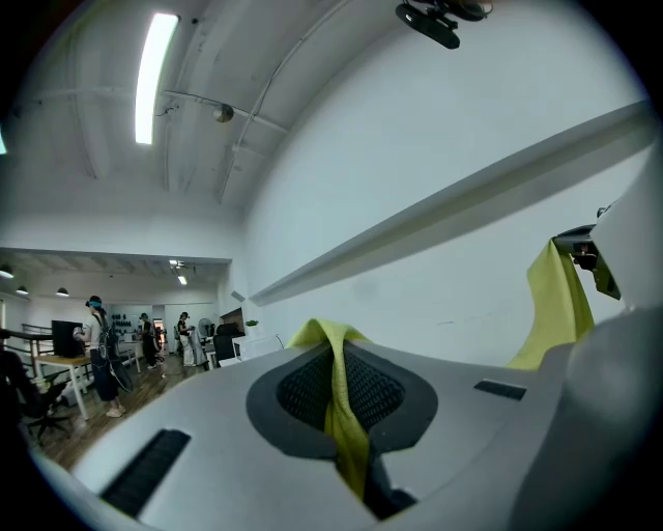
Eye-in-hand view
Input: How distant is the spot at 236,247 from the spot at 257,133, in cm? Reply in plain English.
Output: A string stretched from the spot at 257,133 to the spot at 236,247 would measure 164.3 cm.
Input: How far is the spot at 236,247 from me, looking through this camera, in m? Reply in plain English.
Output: The depth of the spot at 236,247 is 2.243 m.
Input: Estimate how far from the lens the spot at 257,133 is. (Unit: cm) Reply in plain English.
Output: The distance from the camera to the spot at 257,133 is 131.1 cm.
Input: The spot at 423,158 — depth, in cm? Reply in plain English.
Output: The spot at 423,158 sits 50.3 cm from the camera.
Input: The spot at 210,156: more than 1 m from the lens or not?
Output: Yes
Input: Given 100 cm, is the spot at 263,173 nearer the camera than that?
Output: No
